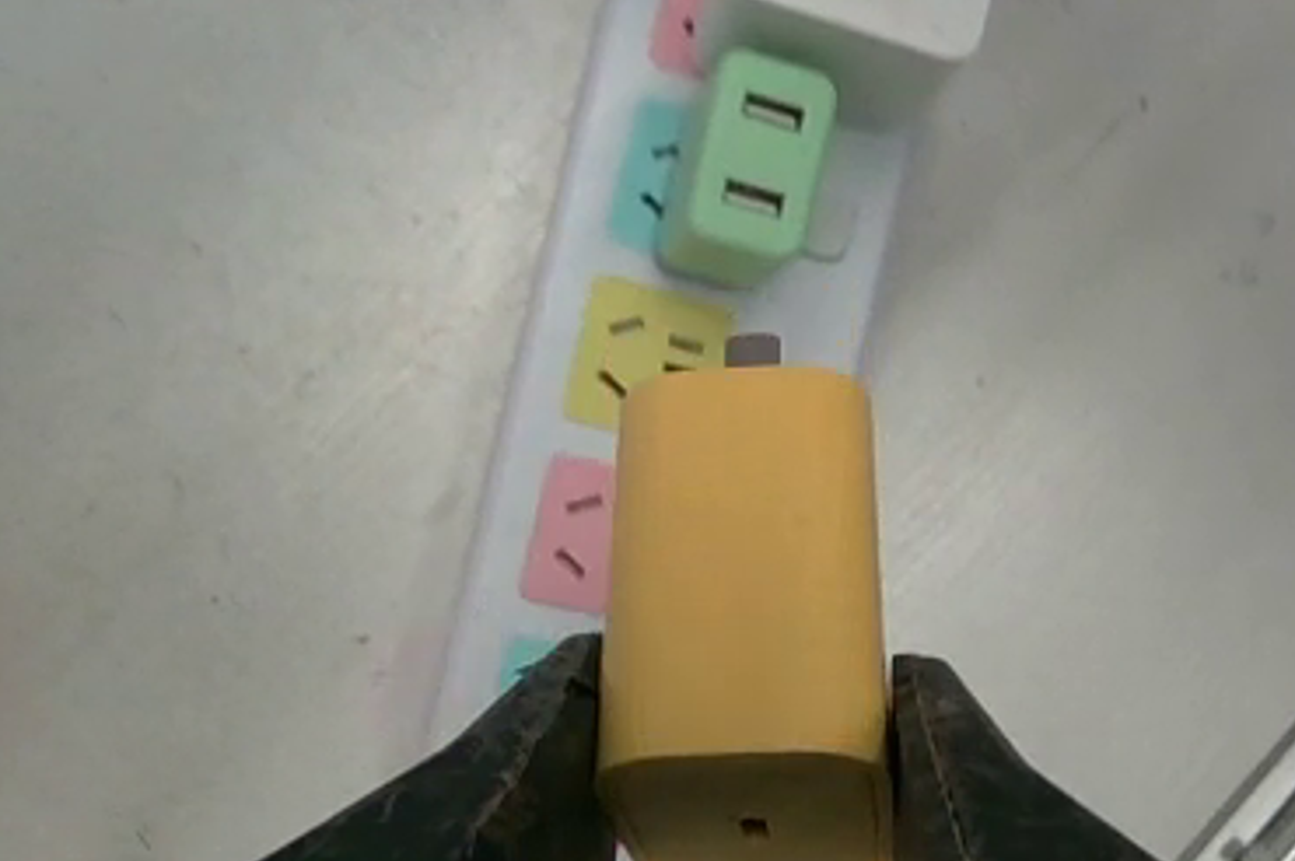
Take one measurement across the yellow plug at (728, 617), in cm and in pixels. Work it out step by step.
True span ~ 2.5 cm
Edges: (609, 621), (879, 614)
Span in the image = sqrt((879 - 609)**2 + (621 - 614)**2) = 270 px
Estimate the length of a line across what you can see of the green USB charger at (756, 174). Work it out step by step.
True span ~ 2.8 cm
Edges: (682, 153), (813, 190)
Span in the image = sqrt((813 - 682)**2 + (190 - 153)**2) = 136 px
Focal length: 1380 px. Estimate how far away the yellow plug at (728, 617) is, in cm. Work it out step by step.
Distance = focal length * true span / span in the image = 1380 * 2.5 / 270 = 12.8 cm
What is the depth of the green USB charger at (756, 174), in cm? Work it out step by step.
Distance = focal length * true span / span in the image = 1380 * 2.8 / 136 = 28.4 cm
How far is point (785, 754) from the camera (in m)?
0.120
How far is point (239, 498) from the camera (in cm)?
32.3
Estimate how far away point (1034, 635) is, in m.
0.371
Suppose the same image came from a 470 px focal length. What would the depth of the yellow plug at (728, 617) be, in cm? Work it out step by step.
Distance = focal length * true span / span in the image = 470 * 2.5 / 270 = 4.4 cm
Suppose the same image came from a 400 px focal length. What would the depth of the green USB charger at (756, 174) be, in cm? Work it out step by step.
Distance = focal length * true span / span in the image = 400 * 2.8 / 136 = 8.2 cm
